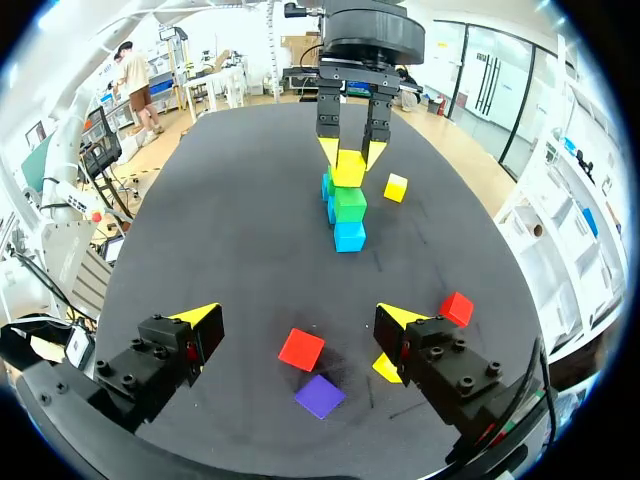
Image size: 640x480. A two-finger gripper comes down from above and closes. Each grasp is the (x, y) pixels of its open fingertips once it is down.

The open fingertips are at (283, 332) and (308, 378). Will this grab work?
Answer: Yes

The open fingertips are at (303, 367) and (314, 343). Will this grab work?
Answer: No

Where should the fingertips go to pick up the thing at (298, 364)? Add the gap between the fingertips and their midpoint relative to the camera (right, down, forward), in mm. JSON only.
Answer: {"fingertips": [[276, 341], [327, 362]], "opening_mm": 52, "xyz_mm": [-4, 111, 174]}

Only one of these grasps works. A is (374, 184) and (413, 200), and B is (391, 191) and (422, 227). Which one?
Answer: A

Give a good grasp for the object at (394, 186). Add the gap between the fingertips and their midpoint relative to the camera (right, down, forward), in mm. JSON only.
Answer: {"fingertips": [[380, 185], [408, 197]], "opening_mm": 52, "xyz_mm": [144, -68, 320]}

